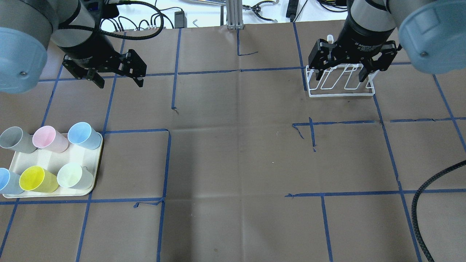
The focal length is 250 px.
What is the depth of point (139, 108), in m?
0.941
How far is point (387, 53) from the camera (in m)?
0.464
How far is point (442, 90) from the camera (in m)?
0.902
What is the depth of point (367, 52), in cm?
42.7
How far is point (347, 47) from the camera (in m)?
0.435
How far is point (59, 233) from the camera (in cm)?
77.0
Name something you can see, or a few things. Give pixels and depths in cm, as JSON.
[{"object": "pink plastic cup", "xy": [45, 137], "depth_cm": 86.0}, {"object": "aluminium frame post", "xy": [234, 20], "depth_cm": 102.9}, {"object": "yellow plastic cup", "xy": [34, 178], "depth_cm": 80.2}, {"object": "grey plastic cup", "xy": [13, 138], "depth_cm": 85.9}, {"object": "white plastic cup", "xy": [70, 175], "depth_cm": 80.0}, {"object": "black braided cable", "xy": [458, 165], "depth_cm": 33.5}]
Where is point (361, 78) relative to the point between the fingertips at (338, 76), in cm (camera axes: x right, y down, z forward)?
4.3, 0.6, -1.5
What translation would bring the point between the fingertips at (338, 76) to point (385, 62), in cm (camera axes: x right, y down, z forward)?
5.7, -1.2, -7.7
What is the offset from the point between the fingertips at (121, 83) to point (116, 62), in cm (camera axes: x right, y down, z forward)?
3.1, -2.5, -9.2
